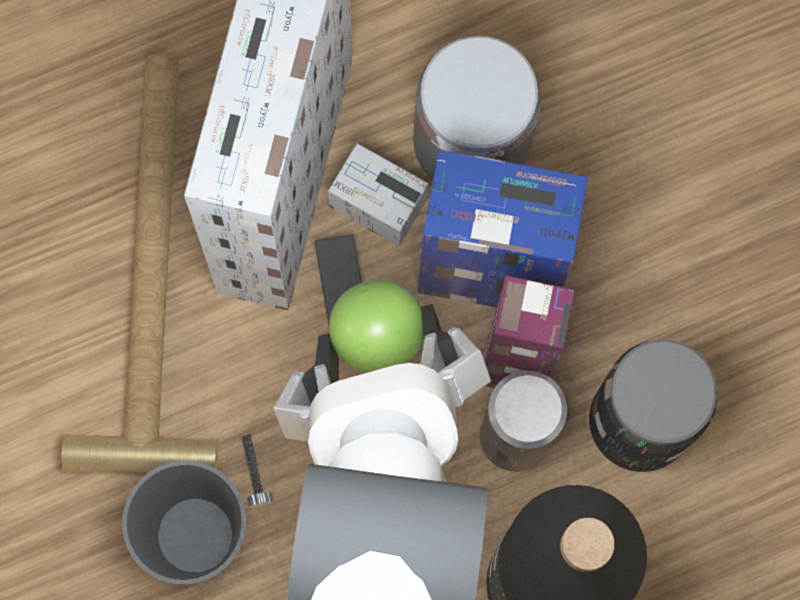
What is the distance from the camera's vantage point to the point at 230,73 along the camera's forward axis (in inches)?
53.09

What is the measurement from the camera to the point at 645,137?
5.411 ft

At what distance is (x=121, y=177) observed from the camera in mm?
1638

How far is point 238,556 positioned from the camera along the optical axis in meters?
1.582

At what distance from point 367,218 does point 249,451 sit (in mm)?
190

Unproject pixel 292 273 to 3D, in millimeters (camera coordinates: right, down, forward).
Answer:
(-77, -19, 1577)

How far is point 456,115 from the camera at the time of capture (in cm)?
151.9

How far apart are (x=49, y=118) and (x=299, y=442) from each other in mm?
310

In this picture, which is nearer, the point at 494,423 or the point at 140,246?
the point at 494,423

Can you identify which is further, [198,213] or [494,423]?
[494,423]

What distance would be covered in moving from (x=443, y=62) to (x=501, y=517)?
1.091ft

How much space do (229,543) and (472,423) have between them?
197 mm

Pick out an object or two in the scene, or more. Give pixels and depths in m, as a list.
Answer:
- box (527,328): 1.411 m
- bottle (570,549): 1.275 m

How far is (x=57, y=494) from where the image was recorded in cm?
159.0

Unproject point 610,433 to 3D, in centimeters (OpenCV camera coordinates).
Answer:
(14.6, 9.2, 151.5)

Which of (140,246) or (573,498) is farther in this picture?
(140,246)

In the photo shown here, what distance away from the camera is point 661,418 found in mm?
1465

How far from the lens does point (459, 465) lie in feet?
5.241
